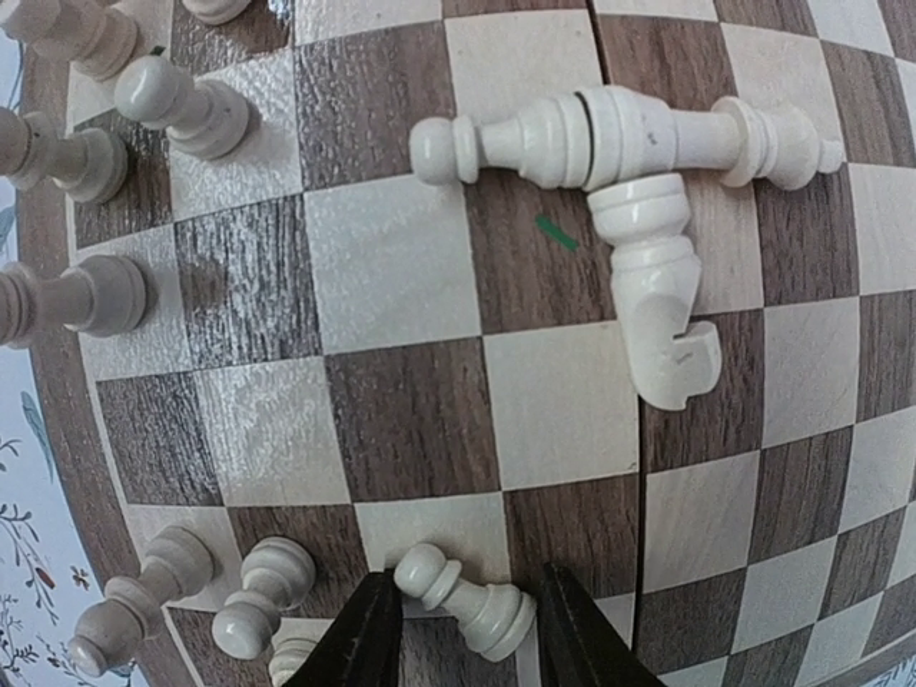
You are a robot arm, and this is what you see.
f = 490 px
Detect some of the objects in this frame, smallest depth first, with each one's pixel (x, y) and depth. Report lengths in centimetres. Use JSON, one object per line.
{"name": "white chess rook", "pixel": [596, 138], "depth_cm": 6.6}
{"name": "white chess rook", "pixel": [176, 564], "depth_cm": 8.6}
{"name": "wooden chessboard", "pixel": [345, 357], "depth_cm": 8.9}

